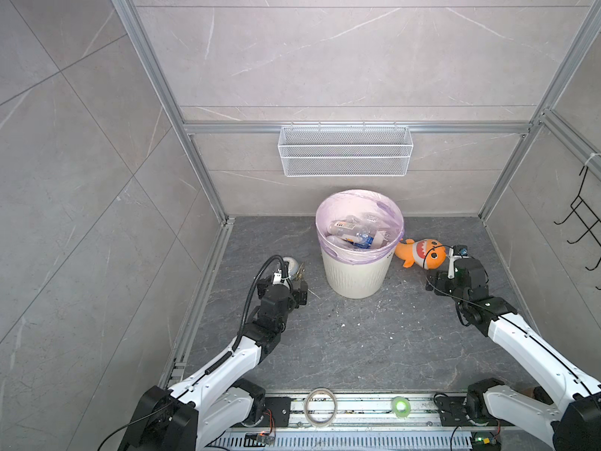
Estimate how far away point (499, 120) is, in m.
0.929
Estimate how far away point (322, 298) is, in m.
0.971
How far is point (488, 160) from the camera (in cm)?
104.4
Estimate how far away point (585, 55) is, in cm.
75.7
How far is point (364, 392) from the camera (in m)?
0.804
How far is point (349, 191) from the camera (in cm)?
88.7
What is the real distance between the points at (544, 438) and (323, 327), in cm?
59.8
